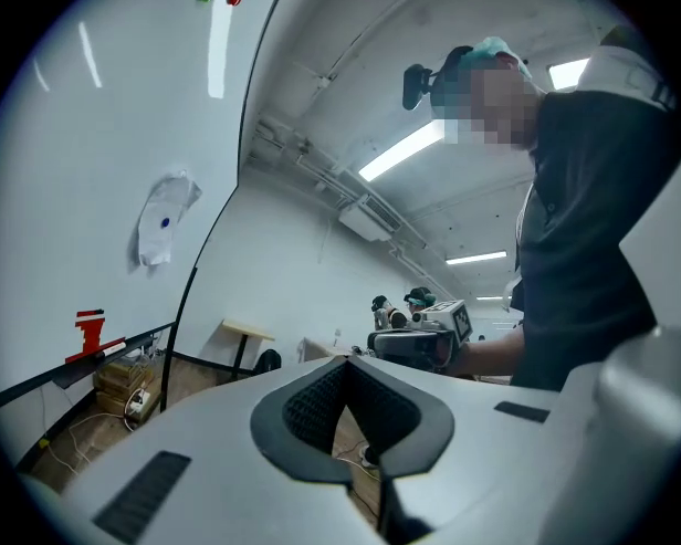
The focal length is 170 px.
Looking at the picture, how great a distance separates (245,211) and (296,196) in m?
0.94

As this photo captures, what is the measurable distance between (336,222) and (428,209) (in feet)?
5.88

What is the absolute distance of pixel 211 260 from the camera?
1.99 m

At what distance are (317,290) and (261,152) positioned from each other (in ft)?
7.96

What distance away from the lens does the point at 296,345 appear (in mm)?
2554

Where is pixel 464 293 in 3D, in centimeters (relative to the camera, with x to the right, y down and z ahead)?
(479.3, 80.5, 556.8)

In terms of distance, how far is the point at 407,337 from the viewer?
199 mm

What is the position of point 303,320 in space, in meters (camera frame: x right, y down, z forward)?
(-0.608, 0.778, 2.667)

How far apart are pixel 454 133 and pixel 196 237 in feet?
8.57

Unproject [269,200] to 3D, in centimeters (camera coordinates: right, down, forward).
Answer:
(-116.5, -117.3, 252.2)

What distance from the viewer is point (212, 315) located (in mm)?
1920

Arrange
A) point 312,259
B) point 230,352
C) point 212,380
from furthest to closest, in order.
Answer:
point 312,259
point 230,352
point 212,380

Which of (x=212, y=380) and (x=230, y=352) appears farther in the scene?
(x=230, y=352)

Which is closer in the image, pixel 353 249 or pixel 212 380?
pixel 212 380

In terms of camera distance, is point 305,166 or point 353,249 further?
point 353,249

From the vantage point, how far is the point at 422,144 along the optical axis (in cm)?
133.2

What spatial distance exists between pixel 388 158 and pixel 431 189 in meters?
1.30

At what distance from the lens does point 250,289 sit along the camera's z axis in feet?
7.40

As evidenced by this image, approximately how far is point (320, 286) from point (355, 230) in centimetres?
136.2

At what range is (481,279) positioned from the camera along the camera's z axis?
14.433 feet

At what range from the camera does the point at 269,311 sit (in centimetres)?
237.7

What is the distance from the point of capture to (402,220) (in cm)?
281.3

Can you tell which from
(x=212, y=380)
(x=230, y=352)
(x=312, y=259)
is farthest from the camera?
(x=312, y=259)
